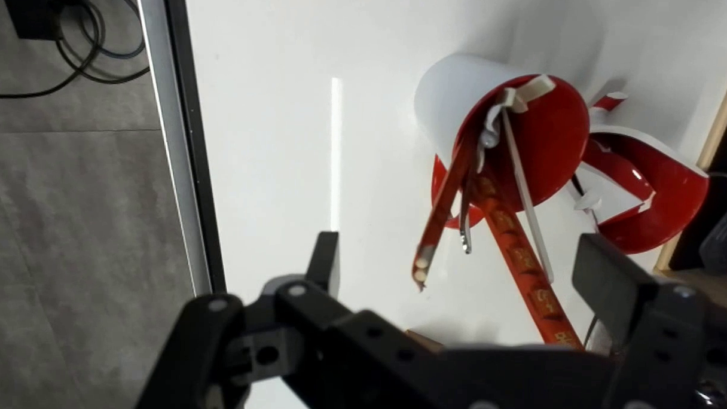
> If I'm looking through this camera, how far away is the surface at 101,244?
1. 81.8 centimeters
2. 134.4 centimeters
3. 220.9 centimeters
2
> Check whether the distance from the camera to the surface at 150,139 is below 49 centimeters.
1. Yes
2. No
2
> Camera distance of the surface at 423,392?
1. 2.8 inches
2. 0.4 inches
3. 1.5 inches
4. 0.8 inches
1
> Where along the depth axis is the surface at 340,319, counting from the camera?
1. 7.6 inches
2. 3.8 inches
2
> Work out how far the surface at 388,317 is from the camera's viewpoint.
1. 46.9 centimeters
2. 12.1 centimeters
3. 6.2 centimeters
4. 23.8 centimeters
1
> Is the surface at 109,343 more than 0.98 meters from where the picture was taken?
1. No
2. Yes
2
